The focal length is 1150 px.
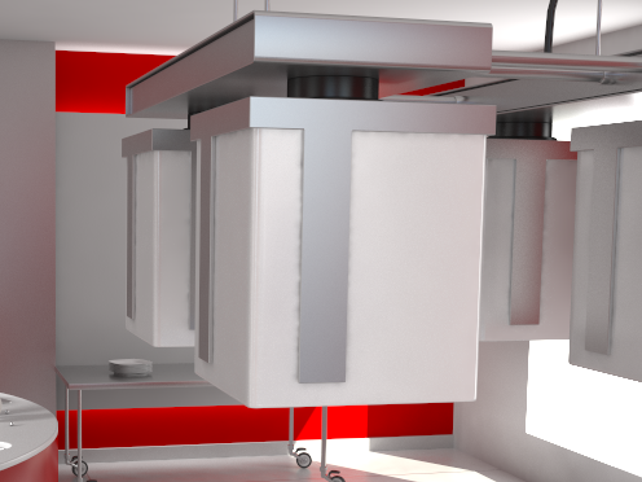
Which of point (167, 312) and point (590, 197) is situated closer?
point (590, 197)

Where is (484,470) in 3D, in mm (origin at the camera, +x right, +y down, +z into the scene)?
(1041, 1465, 7349)

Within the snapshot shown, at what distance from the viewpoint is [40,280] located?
22.1ft

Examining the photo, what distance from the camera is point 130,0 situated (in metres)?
5.38

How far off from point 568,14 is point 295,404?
561 centimetres

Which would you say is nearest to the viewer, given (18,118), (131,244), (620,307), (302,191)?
(302,191)

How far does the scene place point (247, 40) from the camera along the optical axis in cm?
47

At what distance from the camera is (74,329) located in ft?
22.5

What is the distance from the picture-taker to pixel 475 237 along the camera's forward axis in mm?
481

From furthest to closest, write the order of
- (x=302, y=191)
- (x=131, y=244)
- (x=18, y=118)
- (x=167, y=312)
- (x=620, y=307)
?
(x=18, y=118), (x=131, y=244), (x=167, y=312), (x=620, y=307), (x=302, y=191)

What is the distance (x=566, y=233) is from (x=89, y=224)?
20.8 feet

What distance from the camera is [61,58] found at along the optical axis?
7.09 m

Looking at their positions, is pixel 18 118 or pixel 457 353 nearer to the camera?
pixel 457 353

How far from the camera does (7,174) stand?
665 cm

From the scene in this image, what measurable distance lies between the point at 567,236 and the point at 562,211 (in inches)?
0.6

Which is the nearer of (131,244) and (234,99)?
(234,99)

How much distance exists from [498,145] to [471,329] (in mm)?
244

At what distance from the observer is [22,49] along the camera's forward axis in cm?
666

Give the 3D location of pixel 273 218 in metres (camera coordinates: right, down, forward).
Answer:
(-0.02, -0.01, 0.45)

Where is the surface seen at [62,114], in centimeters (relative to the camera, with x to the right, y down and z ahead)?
(-154, -75, 681)

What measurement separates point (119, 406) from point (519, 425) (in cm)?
248

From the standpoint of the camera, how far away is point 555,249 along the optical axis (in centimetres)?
72

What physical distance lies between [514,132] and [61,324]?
635 cm
